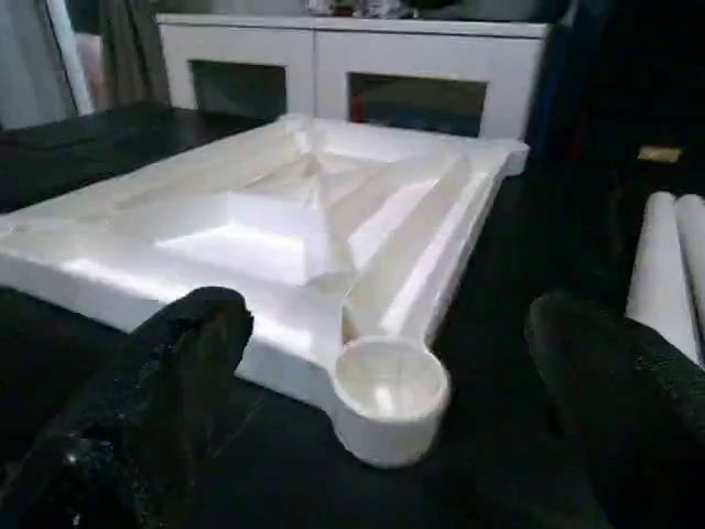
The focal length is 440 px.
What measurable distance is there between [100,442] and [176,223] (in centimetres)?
41.8

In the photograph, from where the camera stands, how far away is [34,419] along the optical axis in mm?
250

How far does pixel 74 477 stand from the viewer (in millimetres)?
52

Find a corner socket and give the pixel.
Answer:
(388, 380)

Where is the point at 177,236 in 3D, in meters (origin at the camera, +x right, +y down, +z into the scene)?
(-0.179, -0.034, 0.442)

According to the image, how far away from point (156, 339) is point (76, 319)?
1.043ft

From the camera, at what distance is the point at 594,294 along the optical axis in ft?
1.316

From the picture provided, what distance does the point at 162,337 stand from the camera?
72 millimetres

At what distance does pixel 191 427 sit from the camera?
74 mm

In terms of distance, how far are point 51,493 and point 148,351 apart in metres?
0.023

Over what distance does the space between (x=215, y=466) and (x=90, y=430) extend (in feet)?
0.664

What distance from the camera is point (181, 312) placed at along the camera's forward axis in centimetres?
8.0

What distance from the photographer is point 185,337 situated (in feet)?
0.241

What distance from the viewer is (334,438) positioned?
0.836ft

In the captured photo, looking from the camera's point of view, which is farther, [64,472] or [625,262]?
[625,262]

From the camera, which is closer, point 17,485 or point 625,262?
point 17,485

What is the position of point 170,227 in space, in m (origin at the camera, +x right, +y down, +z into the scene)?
(-0.184, -0.042, 0.435)
